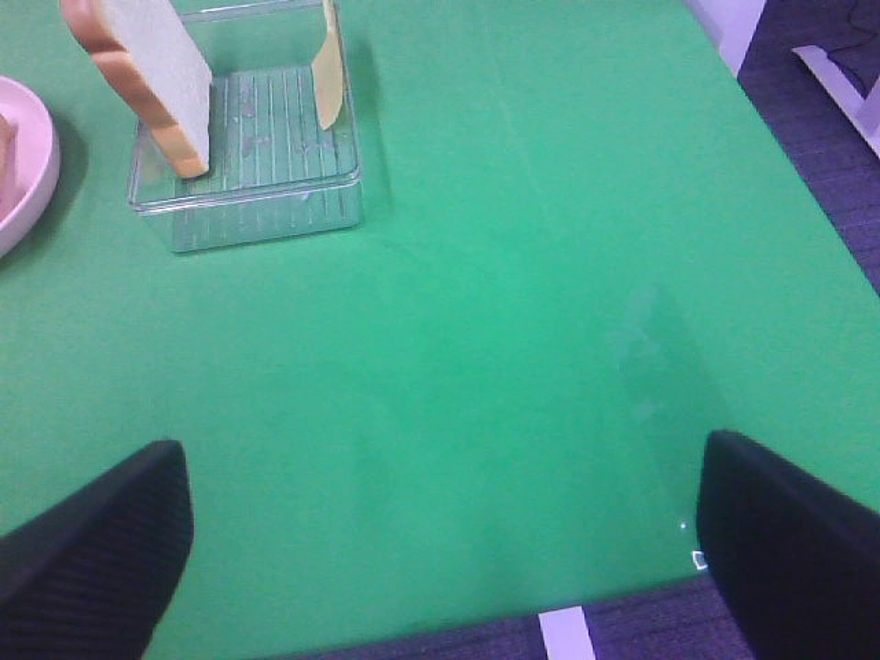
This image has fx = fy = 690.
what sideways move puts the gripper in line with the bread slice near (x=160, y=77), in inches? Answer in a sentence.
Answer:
Lining my fingers up with the bread slice near (x=160, y=77) takes a sideways move of 6.3 inches to the left.
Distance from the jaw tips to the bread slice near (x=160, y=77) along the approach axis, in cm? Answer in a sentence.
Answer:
Along the gripper's pointing direction, the bread slice near (x=160, y=77) lies ahead of the fingertips by 33.9 centimetres.
